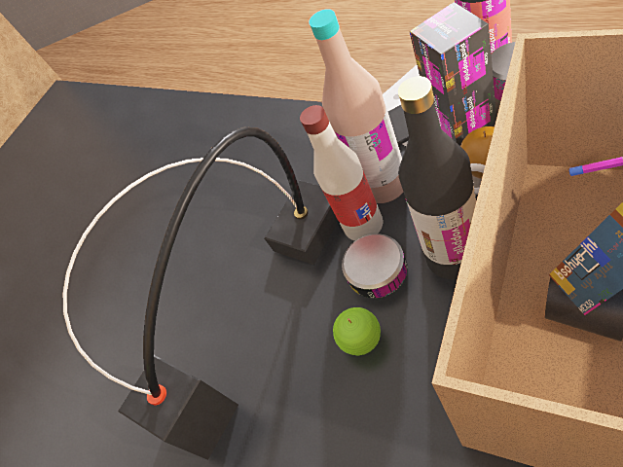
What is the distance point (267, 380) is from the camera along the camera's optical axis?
2.339ft

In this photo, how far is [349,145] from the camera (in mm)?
709

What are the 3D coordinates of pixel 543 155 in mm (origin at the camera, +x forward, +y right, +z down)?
(726, 313, -106)

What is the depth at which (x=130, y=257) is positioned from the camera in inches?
36.32

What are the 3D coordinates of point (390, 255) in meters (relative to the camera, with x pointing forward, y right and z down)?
(0.712, 0.105, 0.029)

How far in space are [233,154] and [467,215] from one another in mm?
508

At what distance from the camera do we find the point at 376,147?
2.331 feet

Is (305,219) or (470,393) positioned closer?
(470,393)

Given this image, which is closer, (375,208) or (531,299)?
(531,299)

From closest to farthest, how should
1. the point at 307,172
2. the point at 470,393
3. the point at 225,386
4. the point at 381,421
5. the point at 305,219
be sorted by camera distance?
the point at 470,393
the point at 381,421
the point at 225,386
the point at 305,219
the point at 307,172

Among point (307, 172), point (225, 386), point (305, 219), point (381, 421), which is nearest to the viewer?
point (381, 421)

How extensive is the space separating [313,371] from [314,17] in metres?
0.430

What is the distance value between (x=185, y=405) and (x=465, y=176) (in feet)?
1.314

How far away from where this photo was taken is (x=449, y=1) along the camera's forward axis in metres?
1.978

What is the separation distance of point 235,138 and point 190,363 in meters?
0.344

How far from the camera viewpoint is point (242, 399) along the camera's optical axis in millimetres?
710

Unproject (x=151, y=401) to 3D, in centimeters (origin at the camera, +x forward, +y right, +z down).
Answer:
(62.5, -18.6, 19.5)

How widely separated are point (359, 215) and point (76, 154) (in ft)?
2.344

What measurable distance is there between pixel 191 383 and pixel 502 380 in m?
0.357

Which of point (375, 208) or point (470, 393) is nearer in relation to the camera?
point (470, 393)

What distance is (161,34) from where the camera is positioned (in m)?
2.549

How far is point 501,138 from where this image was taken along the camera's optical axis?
0.527 m

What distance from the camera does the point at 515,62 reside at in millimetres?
569
